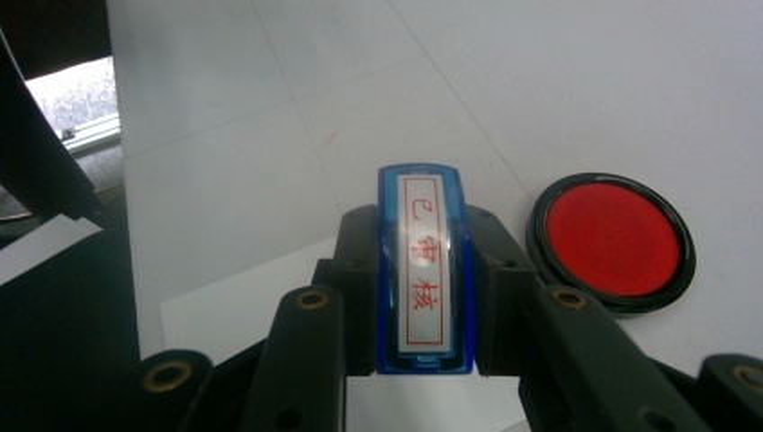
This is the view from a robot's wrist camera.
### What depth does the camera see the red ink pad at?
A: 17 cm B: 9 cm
A

